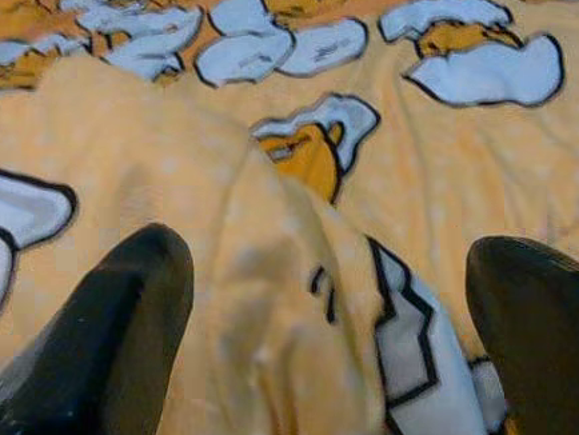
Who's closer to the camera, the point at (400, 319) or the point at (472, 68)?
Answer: The point at (400, 319)
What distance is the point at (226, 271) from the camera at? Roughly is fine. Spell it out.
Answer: Nine inches
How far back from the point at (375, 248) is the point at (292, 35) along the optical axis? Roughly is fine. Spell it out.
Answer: Eleven inches
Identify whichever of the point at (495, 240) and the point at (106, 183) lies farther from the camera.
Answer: The point at (106, 183)
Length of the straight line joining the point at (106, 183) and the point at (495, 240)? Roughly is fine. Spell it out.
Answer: Nine inches
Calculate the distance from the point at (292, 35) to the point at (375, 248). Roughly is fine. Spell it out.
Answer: Thirteen inches
